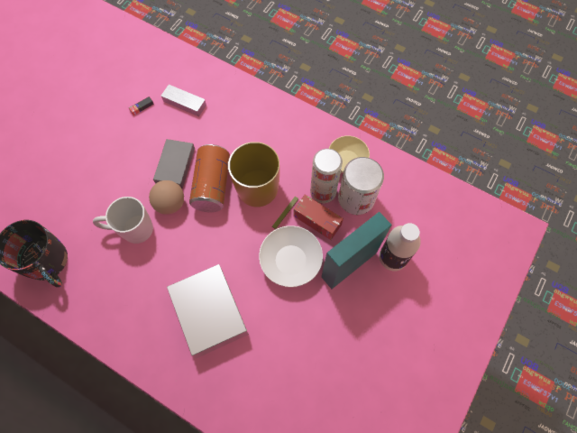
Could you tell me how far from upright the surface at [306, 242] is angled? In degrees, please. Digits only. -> 47
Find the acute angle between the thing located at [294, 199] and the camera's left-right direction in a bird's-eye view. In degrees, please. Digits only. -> 55
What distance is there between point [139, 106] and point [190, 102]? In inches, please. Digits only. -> 4
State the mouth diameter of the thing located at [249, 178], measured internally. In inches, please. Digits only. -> 4
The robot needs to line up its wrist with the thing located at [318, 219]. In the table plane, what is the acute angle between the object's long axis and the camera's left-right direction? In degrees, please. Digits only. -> 35
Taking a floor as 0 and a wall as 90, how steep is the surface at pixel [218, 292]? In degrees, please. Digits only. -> 0
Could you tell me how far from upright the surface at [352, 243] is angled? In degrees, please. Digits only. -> 90
